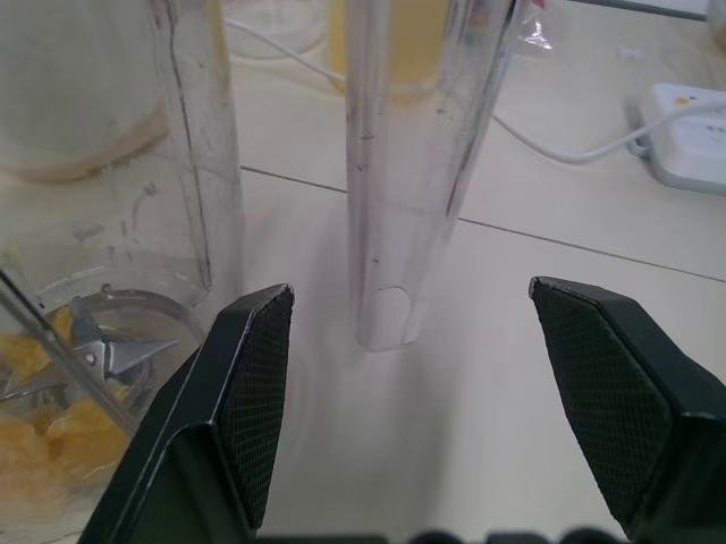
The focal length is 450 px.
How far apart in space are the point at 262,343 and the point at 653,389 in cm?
5.9

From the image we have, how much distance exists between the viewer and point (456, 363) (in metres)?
0.185

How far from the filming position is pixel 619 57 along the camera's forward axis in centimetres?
40.5

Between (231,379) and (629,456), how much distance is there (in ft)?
0.196

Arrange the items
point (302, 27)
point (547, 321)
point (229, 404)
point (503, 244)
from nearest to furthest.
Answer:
point (229, 404) → point (547, 321) → point (503, 244) → point (302, 27)

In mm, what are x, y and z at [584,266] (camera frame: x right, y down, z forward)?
(116, -4, 231)

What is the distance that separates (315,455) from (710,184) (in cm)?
27.4

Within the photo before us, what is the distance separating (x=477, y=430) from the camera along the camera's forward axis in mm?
169

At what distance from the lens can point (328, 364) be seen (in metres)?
0.183

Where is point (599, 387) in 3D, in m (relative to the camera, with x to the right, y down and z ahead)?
(0.040, 0.019, 0.074)

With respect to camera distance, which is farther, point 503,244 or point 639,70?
point 639,70

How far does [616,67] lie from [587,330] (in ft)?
1.349

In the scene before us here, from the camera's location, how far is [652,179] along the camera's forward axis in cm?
28.5

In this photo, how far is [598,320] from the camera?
0.074 metres

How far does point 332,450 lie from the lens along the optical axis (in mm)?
162

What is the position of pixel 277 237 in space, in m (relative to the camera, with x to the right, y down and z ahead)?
(-0.040, -0.018, 0.218)

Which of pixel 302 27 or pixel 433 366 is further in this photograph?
pixel 302 27

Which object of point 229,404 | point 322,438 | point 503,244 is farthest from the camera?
point 503,244

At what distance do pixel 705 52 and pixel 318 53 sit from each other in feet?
1.194

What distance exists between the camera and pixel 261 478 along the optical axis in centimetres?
7.2

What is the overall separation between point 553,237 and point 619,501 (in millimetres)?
193

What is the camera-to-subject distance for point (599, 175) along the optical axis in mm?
285
